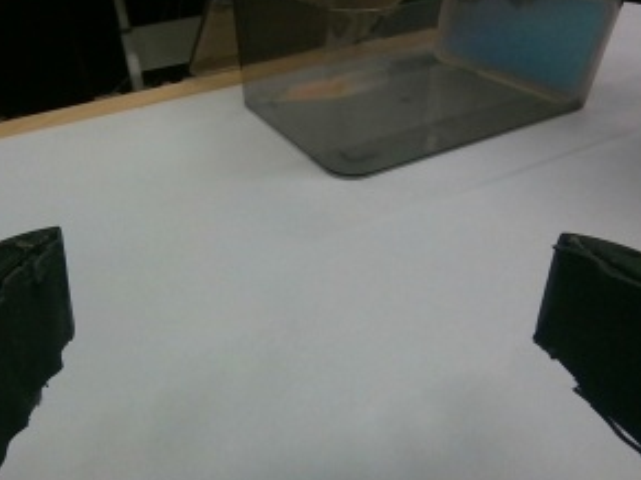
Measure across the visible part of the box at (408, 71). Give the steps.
Real size: about 25.4 cm
Edge pixels: (243, 71), (595, 71)
Size in the image = 595 - 243 = 352 px
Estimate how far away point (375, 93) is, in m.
0.269
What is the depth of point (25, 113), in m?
1.666
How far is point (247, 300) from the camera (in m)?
0.222
